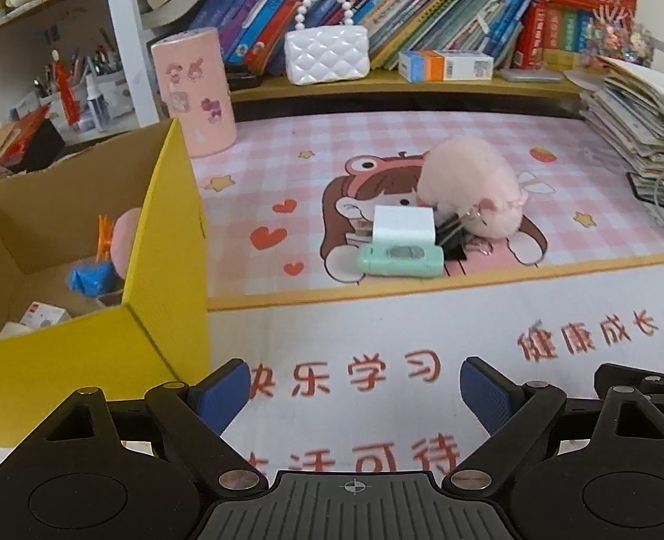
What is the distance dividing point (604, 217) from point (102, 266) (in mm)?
498

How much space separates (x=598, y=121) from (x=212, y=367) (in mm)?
623

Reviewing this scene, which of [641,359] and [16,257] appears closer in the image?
[641,359]

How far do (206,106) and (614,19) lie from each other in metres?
0.686

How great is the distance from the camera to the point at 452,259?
1.043 feet

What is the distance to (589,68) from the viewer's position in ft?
1.702

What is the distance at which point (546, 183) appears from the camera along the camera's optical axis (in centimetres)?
39.8

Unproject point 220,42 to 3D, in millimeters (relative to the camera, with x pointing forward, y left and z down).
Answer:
(553, 187, -369)

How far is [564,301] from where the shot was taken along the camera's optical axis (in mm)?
275

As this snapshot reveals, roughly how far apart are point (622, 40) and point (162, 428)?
0.782 m

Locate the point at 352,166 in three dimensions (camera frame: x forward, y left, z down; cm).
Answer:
(43.9, -2.3, -11.7)

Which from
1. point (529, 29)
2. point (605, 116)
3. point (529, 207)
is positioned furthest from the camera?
point (529, 29)

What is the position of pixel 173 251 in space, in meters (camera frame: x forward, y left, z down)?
(0.230, 0.098, -0.011)

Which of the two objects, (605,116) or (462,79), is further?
(462,79)

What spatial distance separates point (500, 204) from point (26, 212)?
43.5 centimetres

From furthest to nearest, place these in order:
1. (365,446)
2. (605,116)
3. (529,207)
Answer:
(605,116) → (529,207) → (365,446)

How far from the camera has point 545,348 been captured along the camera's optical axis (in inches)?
9.76

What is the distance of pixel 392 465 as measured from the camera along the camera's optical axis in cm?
20.4

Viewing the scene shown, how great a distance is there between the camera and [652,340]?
0.775ft

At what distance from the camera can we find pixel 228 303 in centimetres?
30.3

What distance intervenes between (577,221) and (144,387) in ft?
1.306

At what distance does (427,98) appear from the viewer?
1.919ft

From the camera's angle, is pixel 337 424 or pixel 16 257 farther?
pixel 16 257
